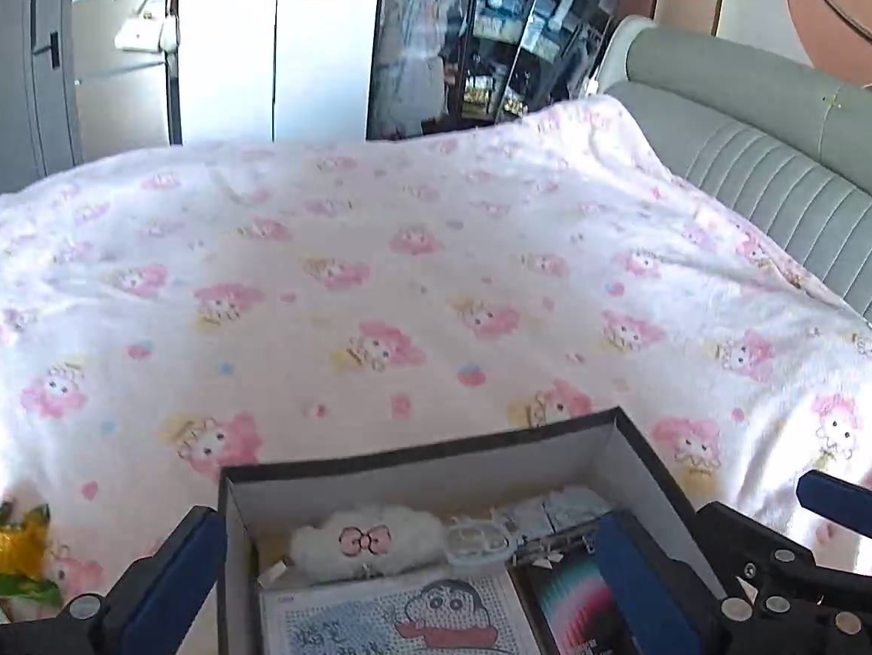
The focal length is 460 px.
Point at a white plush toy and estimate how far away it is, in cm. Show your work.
Pixel: (361, 543)
Endpoints: (289, 550), (443, 534)
Size in the image = √((443 − 289)² + (550 − 534)²) = 155 px
Actual size ≈ 11.1 cm
Depth = focal length × actual size / size in the image = 460 × 11.1 / 155 = 32.9 cm
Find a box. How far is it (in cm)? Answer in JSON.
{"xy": [602, 452], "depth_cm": 36.2}
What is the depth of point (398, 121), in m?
1.76
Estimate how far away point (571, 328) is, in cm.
58.1
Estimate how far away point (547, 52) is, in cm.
161.2
